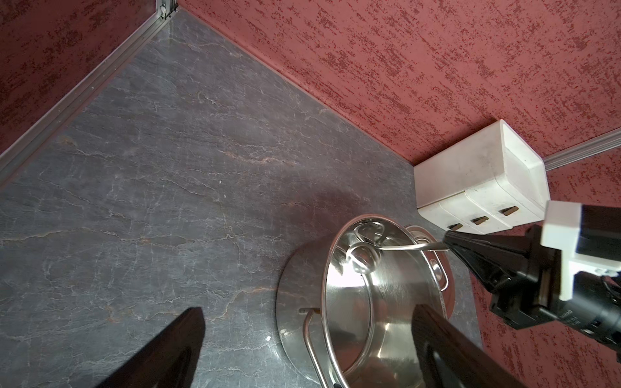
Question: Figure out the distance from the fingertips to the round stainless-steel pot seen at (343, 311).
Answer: About 0.423 m

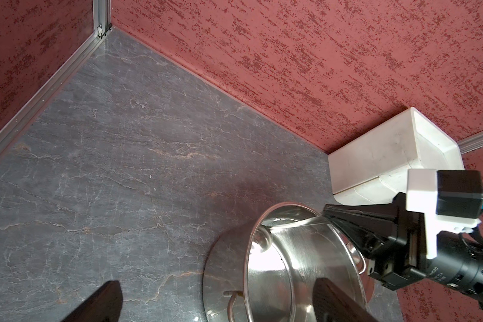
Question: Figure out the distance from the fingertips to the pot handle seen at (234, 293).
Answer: About 0.212 m

